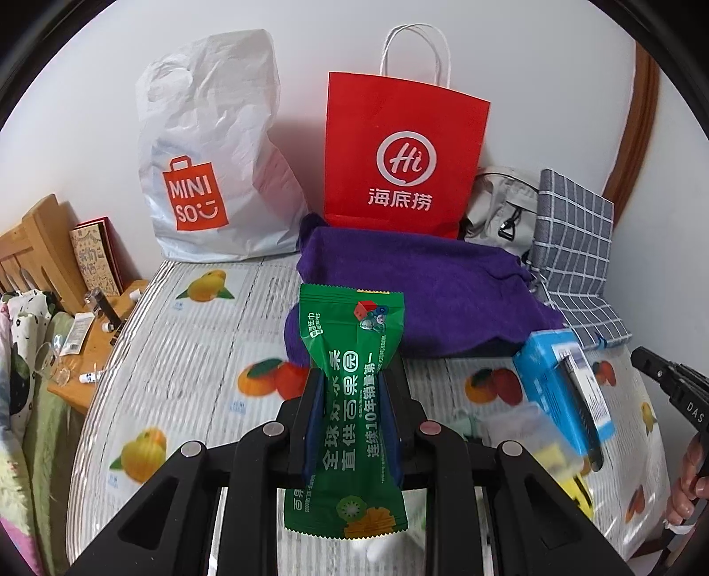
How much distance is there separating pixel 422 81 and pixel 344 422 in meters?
0.490

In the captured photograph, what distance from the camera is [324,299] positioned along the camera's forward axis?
131mm

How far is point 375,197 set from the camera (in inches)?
14.99

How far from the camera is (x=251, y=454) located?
6.3 cm

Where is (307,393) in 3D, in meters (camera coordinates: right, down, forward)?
(-0.015, 0.031, 0.094)

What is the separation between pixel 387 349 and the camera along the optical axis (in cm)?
12.4

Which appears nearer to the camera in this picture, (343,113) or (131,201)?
(343,113)

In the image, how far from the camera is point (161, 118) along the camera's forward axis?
0.637 feet

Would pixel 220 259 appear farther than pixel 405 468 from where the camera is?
Yes

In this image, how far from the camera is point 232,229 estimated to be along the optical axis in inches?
12.63

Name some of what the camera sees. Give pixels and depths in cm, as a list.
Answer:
- fruit-print worktop (186, 355): 27.1 cm
- green wipes packet (352, 399): 11.0 cm

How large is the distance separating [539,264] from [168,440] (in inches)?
21.60

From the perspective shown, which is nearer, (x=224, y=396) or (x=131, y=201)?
(x=224, y=396)

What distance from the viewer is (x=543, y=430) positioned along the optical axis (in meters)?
0.213

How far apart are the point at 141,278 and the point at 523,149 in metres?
0.983

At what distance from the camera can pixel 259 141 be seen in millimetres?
250

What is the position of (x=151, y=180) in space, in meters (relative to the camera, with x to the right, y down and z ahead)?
(-0.271, -0.174, 0.268)

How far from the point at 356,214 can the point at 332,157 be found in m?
0.100
